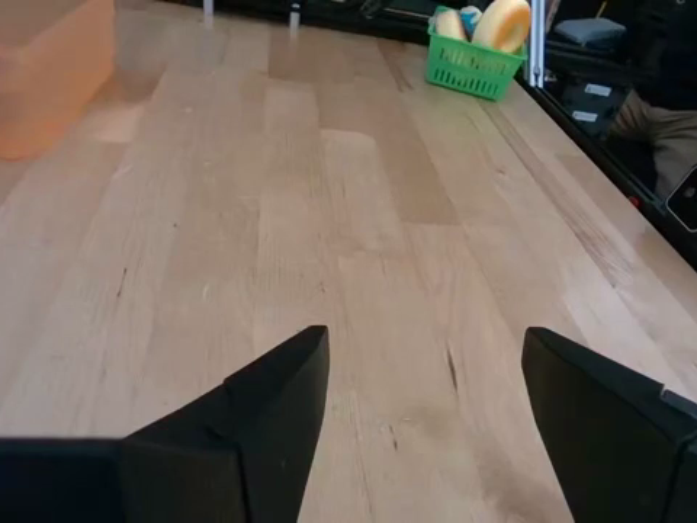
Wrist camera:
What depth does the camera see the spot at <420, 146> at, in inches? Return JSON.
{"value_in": 16.5}
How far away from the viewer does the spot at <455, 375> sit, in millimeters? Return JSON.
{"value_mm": 232}
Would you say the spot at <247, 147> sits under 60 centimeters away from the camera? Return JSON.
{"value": true}
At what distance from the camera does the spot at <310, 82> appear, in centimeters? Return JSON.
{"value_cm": 48.3}
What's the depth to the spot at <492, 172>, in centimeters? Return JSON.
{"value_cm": 40.7}
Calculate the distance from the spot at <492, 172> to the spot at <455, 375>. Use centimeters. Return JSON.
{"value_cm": 23.4}
